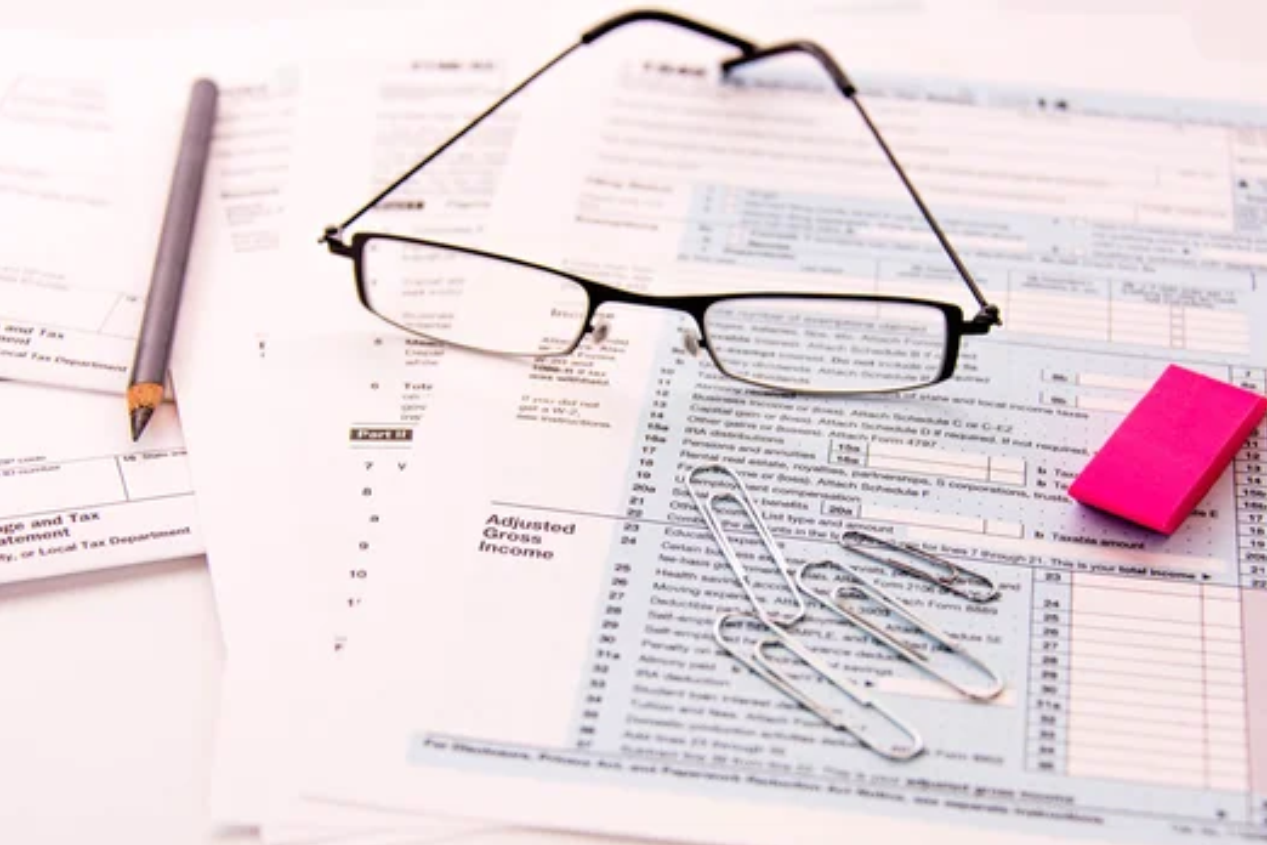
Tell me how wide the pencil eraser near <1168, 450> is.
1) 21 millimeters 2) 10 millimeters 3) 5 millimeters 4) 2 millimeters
1) 21 millimeters
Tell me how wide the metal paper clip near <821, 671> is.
8 millimeters.
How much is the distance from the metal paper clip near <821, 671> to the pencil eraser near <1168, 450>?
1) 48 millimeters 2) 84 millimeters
2) 84 millimeters
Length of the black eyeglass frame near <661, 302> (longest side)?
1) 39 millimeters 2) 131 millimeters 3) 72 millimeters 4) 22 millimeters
2) 131 millimeters
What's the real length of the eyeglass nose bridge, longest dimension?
23 millimeters.
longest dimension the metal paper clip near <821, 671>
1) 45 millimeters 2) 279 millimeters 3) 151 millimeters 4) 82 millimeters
1) 45 millimeters
